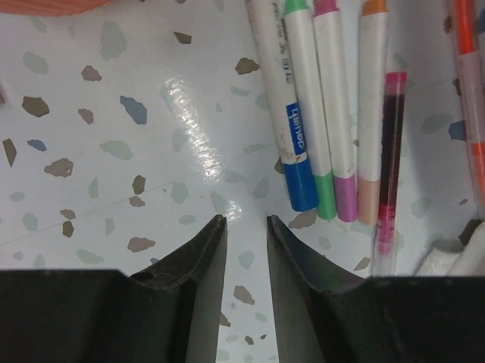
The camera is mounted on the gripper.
**Question:** Let me know if the pink pen at (327, 20) or the blue cap is nearer to the fingertips. Return JSON.
**Answer:** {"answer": "blue cap"}

